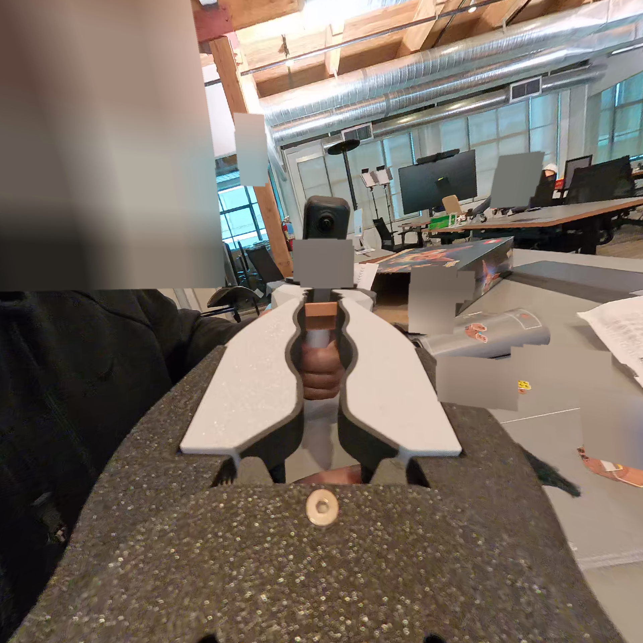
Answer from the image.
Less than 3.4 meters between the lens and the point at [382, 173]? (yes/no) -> No
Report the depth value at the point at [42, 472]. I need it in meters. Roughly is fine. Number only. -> 0.19
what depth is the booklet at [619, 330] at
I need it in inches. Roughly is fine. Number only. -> 11
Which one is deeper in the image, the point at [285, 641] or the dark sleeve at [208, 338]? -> dark sleeve at [208, 338]
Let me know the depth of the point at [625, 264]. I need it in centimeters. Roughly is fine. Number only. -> 48
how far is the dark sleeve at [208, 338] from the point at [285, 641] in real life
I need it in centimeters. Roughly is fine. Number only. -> 42
